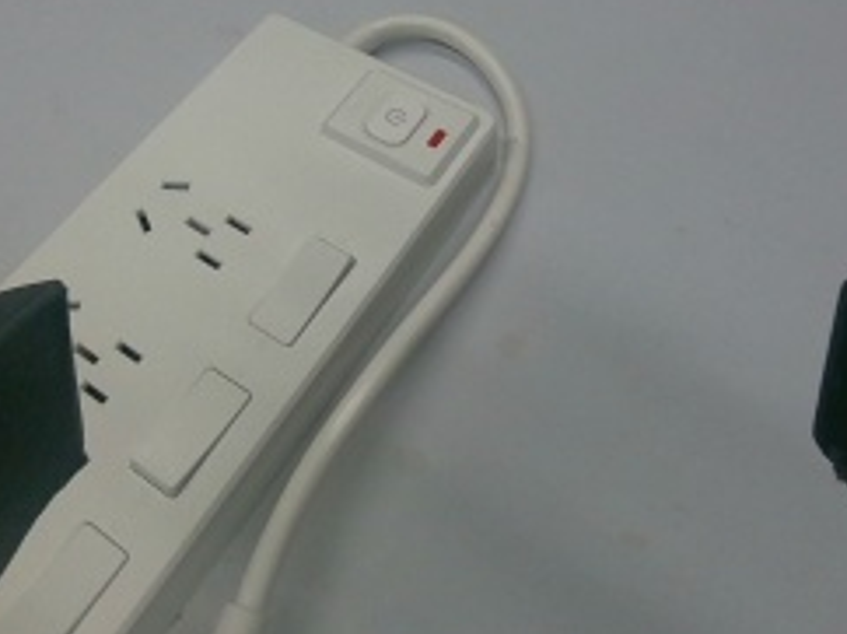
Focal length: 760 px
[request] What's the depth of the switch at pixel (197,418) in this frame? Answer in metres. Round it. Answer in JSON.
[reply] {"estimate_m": 0.18}
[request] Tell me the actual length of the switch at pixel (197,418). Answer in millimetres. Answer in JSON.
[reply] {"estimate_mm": 29}
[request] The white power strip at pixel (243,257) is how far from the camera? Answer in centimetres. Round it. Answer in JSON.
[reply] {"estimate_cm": 20}
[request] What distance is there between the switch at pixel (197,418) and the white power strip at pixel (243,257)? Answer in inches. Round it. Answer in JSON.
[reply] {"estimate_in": 2}
